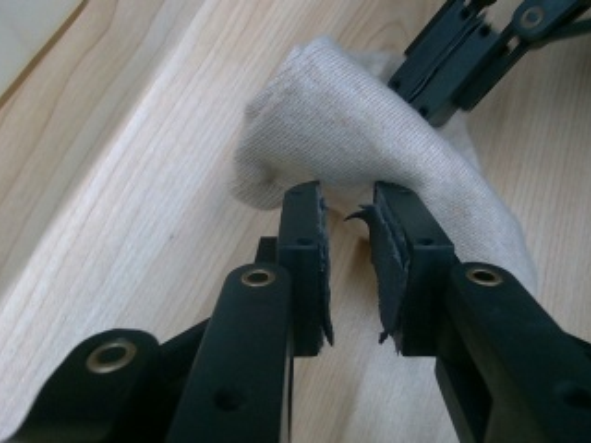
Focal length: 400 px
Please compare the surface at (420, 19) and the surface at (340, 242) and say which is nearer to the camera. The surface at (340, 242)
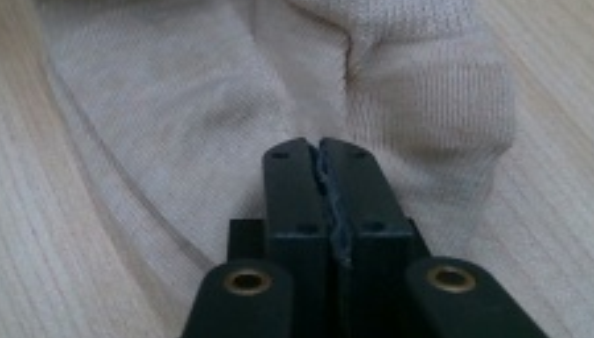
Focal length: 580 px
Please compare the surface at (151, 35) and the surface at (320, 312) and say which is nearer to the camera. The surface at (320, 312)
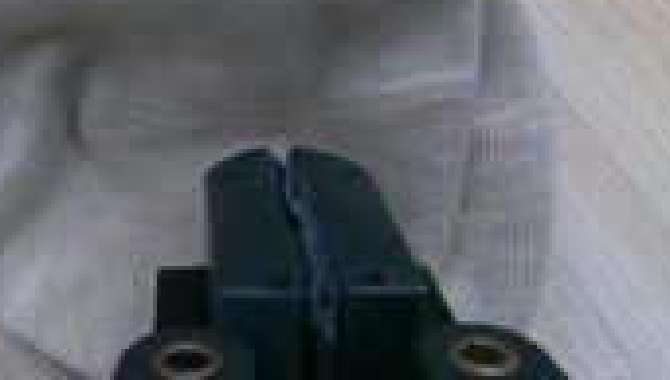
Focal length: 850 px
Please compare the surface at (60, 260) and the surface at (268, 280) and say which is nearer to the camera. The surface at (268, 280)
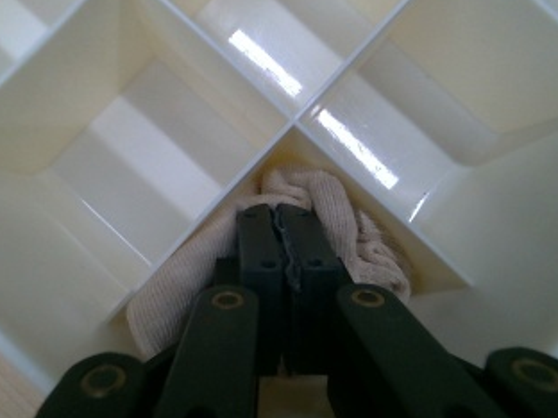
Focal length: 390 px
Please compare the surface at (360, 22) and the surface at (514, 15) and say which is nearer to the camera. The surface at (514, 15)
